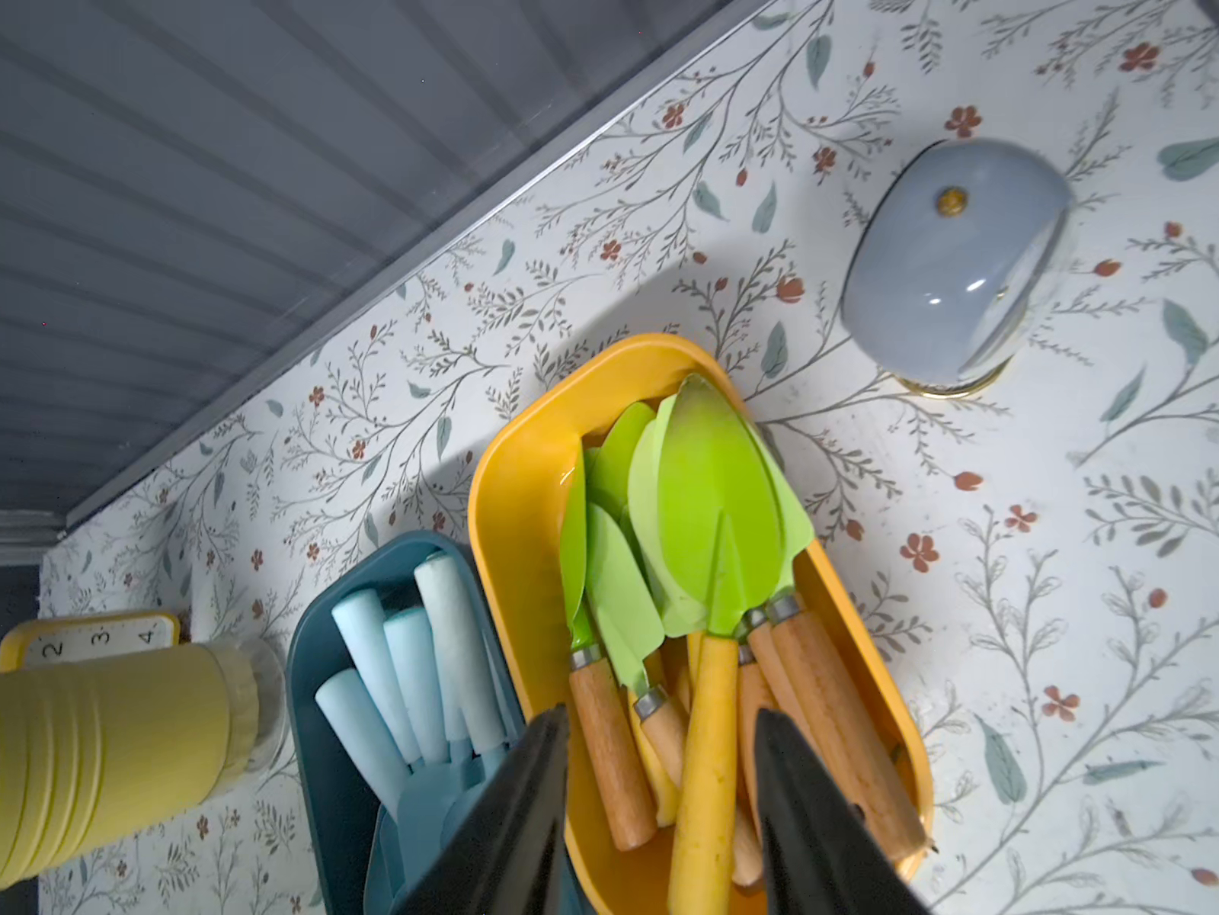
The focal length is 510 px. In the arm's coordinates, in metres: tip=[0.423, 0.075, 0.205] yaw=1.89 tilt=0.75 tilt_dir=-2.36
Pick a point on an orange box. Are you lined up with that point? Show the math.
Orange box: pixel (517, 497)
Spot straight below the gripper: (786, 643)
Offset right in the image ≈ -0.160 m
Offset up in the image ≈ 0.063 m
Image right, in the arm's axes = (cos(yaw), sin(yaw)) = (cos(1.89), sin(1.89)) = (-0.314, 0.949)
Image up, in the arm's axes = (-sin(yaw), cos(yaw)) = (-0.949, -0.314)
Move = offset right × image right + offset up × image up = -0.160 × (-0.314, 0.949) + 0.063 × (-0.949, -0.314) = (-0.010, -0.172) m
New position = tip + move = (0.423, 0.075) + (-0.010, -0.172) = (0.413, -0.097) m
Length of the move = √((-0.010)² + (-0.172)²) = 0.172 m
Lined up (within 0.02 m)? 0.172 ≥ 0.02, so no
